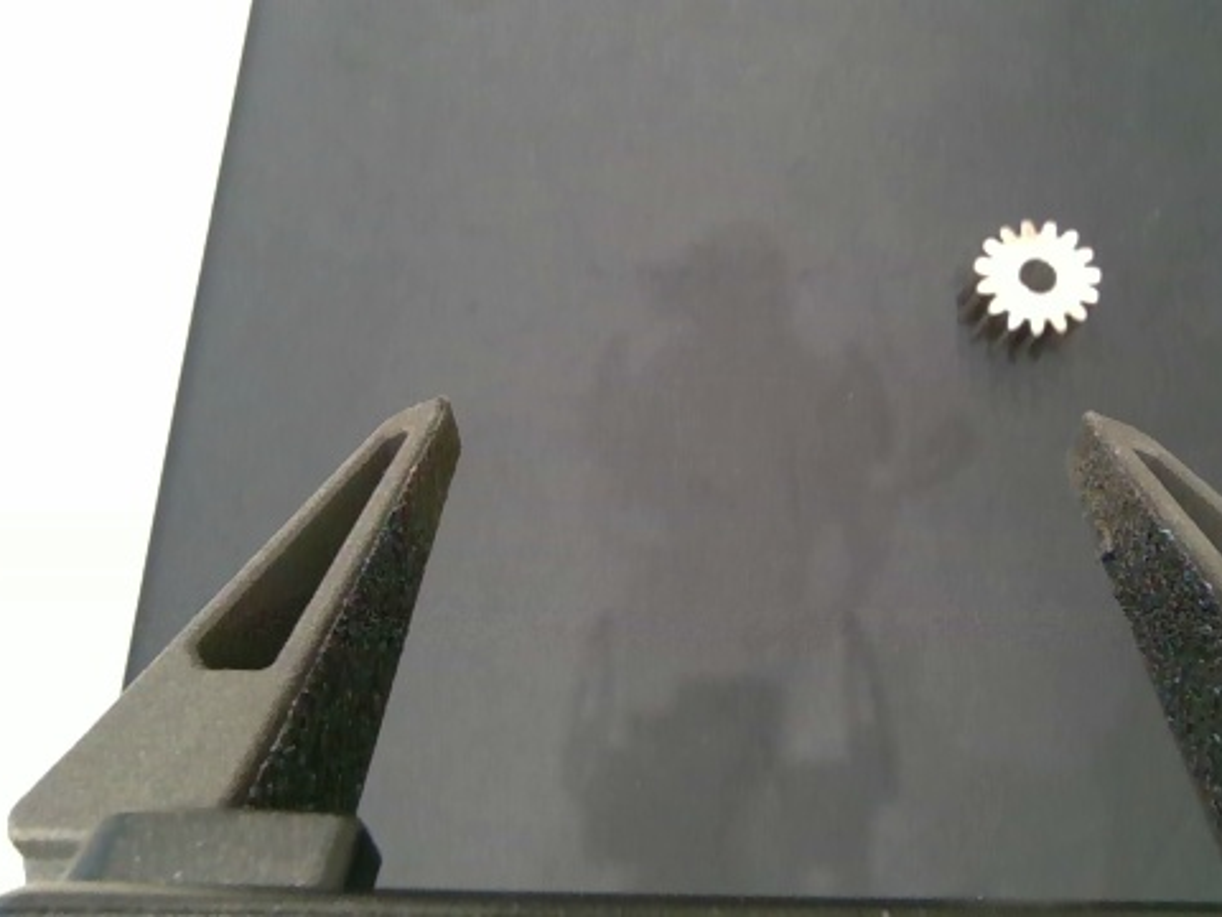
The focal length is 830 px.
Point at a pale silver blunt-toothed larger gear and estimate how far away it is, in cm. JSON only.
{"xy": [1037, 271], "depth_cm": 34.4}
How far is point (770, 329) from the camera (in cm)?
37.0
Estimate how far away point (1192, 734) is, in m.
0.09
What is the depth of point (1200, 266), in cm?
37.0
